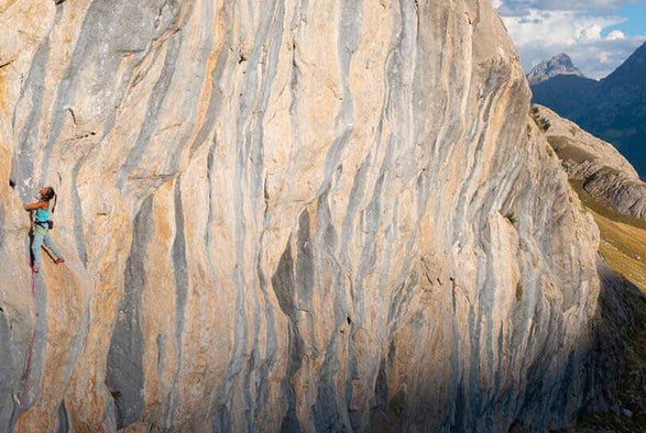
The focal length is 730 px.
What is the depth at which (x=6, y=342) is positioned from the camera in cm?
1468

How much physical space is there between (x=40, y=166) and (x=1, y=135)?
1447 millimetres

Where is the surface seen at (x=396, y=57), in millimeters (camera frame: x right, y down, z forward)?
(2612, -5637, 25416)

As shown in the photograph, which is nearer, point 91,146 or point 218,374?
point 91,146

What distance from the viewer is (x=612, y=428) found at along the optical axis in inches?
1606

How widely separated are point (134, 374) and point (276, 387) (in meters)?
5.67

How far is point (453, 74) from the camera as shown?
28.3m

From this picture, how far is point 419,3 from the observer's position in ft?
85.0

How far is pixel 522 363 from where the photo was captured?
36611mm

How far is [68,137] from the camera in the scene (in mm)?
15252

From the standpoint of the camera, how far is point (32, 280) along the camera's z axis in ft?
49.5

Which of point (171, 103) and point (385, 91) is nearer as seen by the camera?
point (171, 103)

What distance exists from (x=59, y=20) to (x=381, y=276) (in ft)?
51.3

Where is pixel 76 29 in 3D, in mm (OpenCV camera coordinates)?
(-4940, -3766, 14416)

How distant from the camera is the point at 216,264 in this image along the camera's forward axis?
1990cm

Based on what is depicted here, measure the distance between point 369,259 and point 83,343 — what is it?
38.1 ft

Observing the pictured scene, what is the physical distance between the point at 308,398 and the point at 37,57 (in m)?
14.3

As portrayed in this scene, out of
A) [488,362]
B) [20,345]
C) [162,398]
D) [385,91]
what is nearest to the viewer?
[20,345]

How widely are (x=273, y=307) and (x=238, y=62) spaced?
25.2ft

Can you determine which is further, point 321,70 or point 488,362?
point 488,362

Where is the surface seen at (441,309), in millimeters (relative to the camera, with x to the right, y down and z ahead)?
(4874, 3786, 29956)

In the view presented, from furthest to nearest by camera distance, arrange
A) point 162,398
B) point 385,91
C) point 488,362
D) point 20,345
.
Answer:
point 488,362, point 385,91, point 162,398, point 20,345

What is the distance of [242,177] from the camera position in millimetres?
20490
